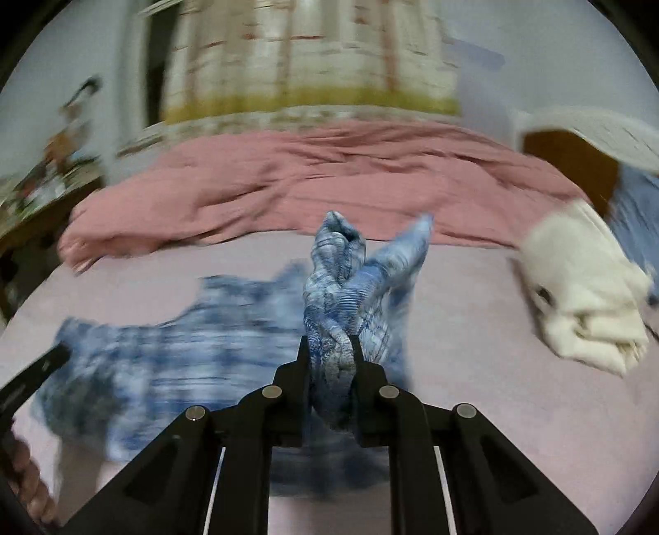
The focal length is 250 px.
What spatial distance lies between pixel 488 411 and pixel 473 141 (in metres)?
0.74

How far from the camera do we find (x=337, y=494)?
14.1 cm

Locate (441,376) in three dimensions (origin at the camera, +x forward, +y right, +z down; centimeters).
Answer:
(23.5, 11.8, 10.5)

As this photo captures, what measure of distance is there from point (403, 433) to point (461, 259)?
449 millimetres

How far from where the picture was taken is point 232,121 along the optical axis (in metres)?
0.88

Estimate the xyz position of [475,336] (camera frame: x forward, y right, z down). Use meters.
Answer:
(0.280, 0.186, 0.076)

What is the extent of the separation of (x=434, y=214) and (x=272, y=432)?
1.725 feet

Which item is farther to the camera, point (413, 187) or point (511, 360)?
point (413, 187)

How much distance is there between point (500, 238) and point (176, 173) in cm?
76.0

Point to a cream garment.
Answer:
(585,305)

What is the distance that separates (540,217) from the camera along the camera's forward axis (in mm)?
472

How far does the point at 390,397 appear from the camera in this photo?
7.3 centimetres

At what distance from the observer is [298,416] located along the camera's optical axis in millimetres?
70

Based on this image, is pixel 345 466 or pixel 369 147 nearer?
pixel 345 466

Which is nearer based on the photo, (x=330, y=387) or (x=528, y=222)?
(x=330, y=387)

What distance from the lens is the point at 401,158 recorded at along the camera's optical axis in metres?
0.57

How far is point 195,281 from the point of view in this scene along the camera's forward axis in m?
0.40

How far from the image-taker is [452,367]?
0.24 m
